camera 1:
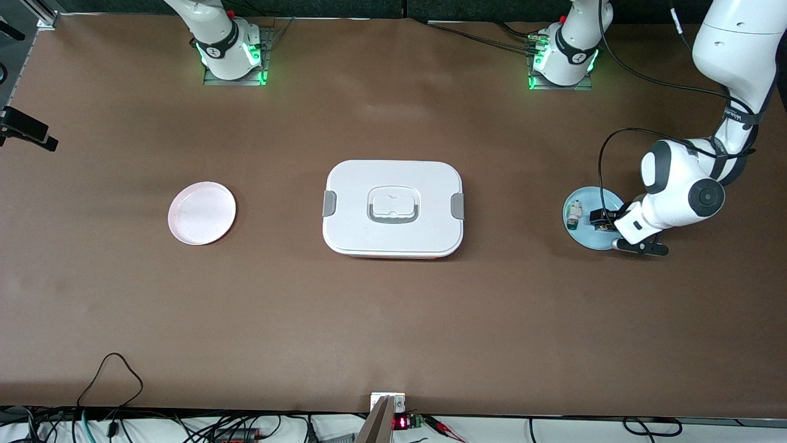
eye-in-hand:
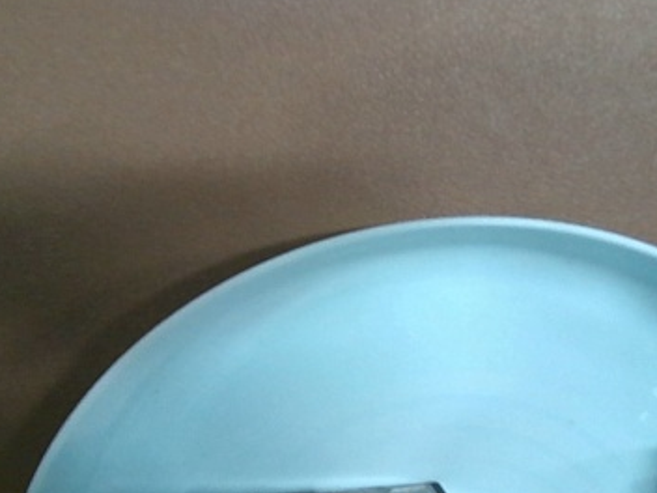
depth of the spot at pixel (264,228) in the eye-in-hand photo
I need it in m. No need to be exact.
About 0.14 metres.
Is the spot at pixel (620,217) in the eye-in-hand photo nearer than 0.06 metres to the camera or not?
No.
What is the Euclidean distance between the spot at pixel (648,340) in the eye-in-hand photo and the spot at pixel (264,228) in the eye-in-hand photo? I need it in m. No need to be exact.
About 0.08 metres.
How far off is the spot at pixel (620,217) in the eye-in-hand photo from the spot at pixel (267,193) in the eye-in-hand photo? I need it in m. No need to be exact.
About 0.07 metres.
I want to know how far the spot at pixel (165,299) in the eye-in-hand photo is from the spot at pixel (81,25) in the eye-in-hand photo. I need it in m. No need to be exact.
About 0.05 metres.
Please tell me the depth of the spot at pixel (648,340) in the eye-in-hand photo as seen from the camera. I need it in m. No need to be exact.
About 0.14 metres.
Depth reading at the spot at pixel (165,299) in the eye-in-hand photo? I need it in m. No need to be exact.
About 0.14 metres.
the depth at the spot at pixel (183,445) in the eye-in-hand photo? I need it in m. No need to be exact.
About 0.14 metres.
